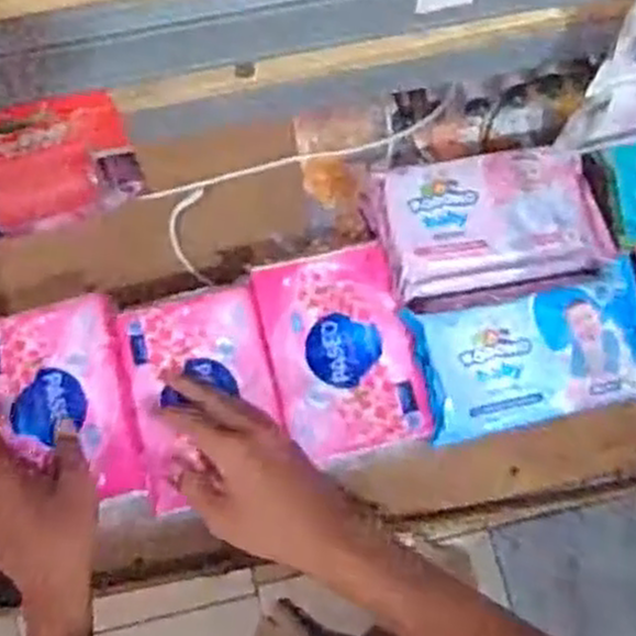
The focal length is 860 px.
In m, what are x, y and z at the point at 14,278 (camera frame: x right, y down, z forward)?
(-0.273, -0.037, 0.762)

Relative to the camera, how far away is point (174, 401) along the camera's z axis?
66.0 cm

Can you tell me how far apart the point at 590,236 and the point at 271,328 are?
0.849 feet

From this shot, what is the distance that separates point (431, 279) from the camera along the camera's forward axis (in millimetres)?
673

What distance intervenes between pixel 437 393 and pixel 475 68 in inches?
12.03

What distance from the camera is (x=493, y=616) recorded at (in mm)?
552

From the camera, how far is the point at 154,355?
2.182 ft

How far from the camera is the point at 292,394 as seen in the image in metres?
0.662

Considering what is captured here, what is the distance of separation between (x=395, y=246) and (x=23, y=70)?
1.368 ft

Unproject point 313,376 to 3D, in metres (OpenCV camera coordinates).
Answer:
(-0.005, 0.042, 0.668)

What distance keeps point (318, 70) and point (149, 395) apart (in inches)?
14.03

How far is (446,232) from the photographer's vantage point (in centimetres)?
67.2

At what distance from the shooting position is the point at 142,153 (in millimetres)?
824

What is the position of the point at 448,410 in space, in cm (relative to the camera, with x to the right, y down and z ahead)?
(9.5, 6.6, 65.4)

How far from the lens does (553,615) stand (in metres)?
1.447

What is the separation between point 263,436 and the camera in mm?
618

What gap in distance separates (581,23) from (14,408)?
0.481 metres
